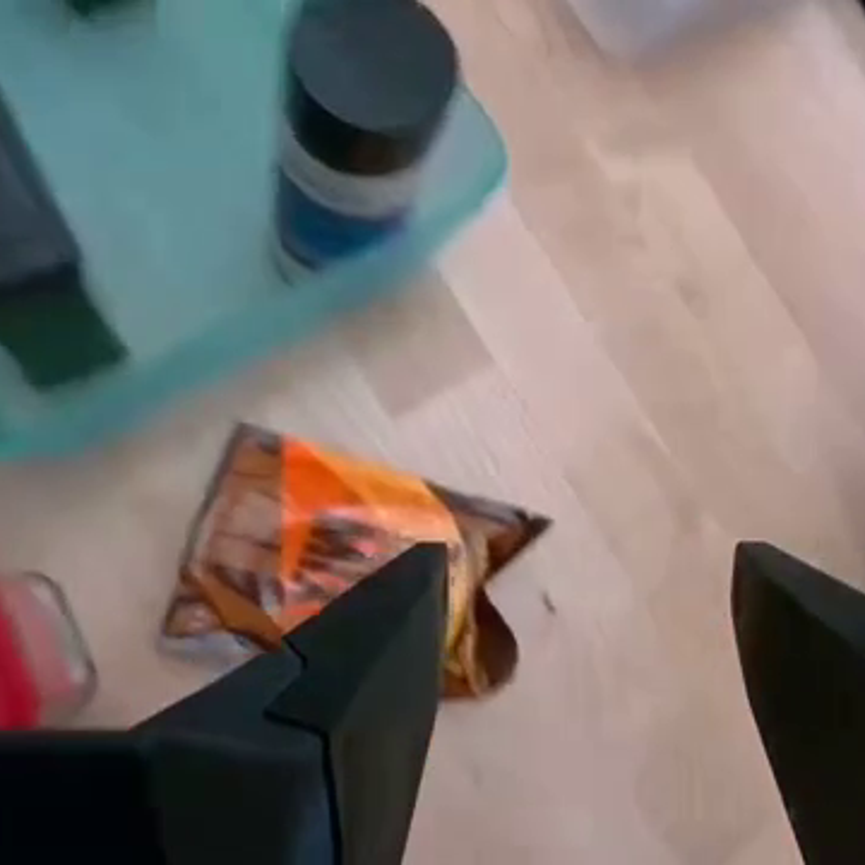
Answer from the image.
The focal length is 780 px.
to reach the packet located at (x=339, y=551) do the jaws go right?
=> nope
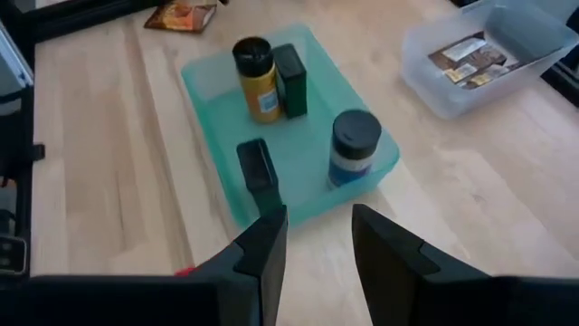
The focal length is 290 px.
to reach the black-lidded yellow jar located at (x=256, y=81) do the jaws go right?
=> nope
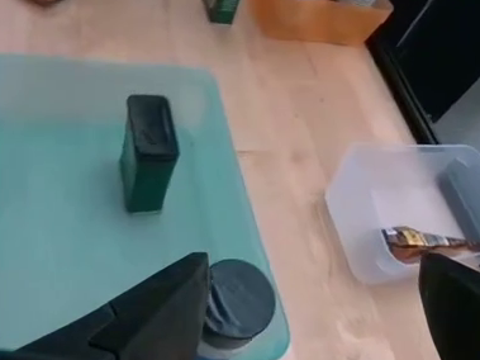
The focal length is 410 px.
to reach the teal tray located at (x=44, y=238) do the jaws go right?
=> nope
